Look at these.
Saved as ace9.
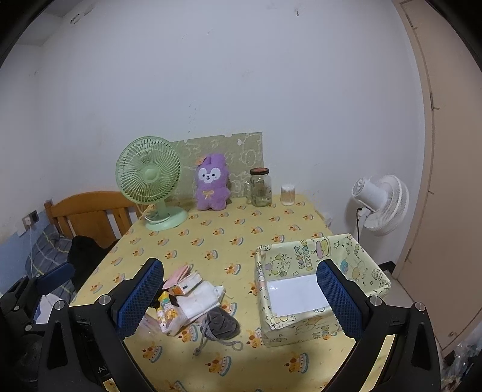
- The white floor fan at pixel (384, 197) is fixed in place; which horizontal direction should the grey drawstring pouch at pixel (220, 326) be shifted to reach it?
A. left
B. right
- B.
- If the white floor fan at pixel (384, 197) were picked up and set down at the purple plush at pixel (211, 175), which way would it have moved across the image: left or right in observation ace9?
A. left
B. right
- A.
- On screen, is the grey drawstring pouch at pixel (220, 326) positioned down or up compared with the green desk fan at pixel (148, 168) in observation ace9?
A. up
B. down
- B.
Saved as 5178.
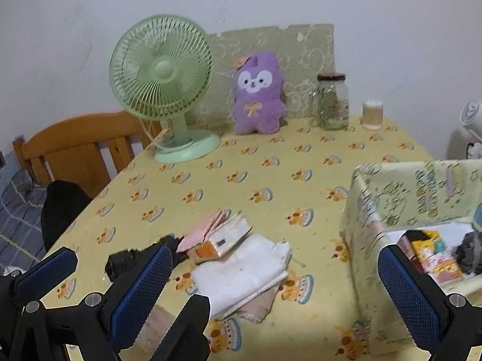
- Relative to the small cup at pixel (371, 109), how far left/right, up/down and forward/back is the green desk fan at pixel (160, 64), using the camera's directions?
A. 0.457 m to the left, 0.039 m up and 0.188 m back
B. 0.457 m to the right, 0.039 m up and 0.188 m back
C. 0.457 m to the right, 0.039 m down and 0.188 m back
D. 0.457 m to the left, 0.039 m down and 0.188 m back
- A.
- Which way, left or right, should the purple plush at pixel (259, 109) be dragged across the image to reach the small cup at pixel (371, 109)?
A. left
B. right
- B.
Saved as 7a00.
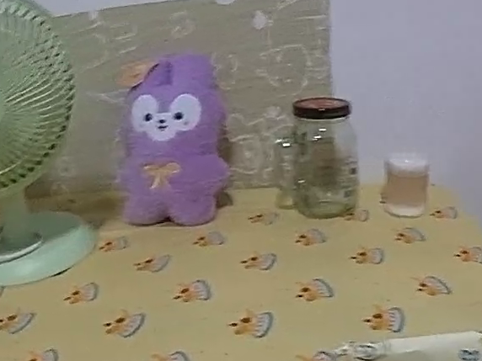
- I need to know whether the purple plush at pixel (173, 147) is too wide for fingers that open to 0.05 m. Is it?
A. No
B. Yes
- B.
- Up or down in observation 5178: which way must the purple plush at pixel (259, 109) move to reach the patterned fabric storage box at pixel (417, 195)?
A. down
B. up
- A.
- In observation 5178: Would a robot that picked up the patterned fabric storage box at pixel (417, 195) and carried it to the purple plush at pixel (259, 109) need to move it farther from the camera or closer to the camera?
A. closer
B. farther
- B.
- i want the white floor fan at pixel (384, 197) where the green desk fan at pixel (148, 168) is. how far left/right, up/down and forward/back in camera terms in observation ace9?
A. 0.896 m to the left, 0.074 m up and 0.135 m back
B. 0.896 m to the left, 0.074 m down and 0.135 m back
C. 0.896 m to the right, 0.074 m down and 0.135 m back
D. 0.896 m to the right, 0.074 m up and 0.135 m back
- A.
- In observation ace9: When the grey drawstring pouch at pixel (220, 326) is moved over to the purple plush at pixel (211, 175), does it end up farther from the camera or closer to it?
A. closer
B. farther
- B.
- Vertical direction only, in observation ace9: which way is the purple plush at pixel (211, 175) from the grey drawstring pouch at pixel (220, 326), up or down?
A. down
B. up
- B.
